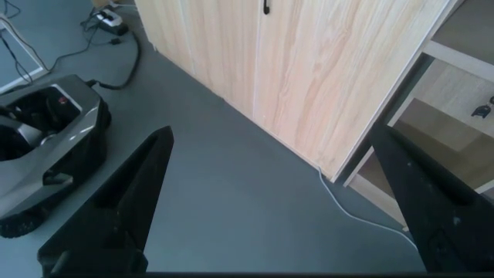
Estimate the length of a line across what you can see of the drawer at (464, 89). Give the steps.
True span ≈ 10.4 cm
Endpoints: (452, 115), (472, 75)
Span in the image = √((472 - 452)² + (115 - 75)²) = 45 px
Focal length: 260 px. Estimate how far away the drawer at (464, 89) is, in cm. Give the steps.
Depth = focal length · true span / span in the image = 260 · 10.4 / 45 = 60.1 cm
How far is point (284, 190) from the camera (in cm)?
109.2
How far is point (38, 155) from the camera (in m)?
0.931
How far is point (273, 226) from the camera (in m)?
1.008
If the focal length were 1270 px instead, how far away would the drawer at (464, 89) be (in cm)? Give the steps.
Depth = focal length · true span / span in the image = 1270 · 10.4 / 45 = 293.5 cm
